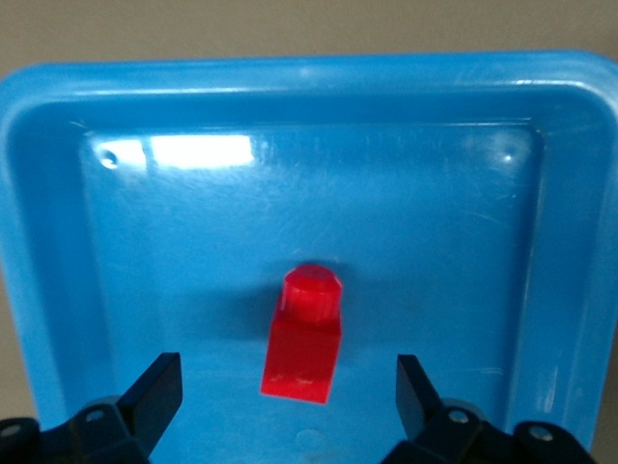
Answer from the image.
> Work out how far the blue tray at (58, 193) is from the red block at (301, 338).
13.0 cm
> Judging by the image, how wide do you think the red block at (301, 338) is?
3.3 cm
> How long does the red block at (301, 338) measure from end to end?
6.5 cm
